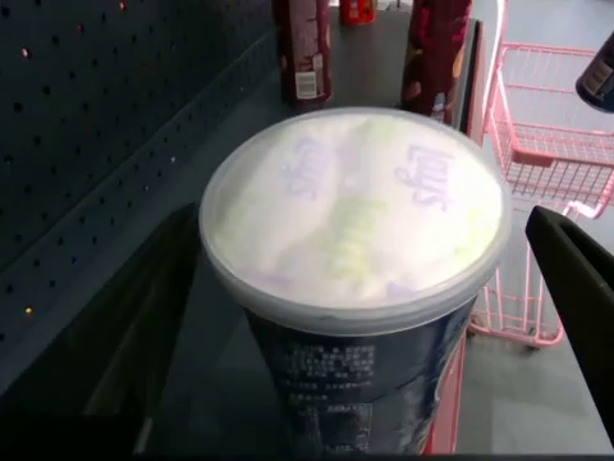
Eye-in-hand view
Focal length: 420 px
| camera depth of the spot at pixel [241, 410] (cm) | 26.4 |
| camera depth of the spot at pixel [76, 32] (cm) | 33.3 |
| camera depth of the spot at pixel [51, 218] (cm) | 33.4 |
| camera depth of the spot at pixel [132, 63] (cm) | 39.2 |
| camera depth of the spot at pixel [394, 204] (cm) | 9.4 |
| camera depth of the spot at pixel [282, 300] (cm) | 8.5 |
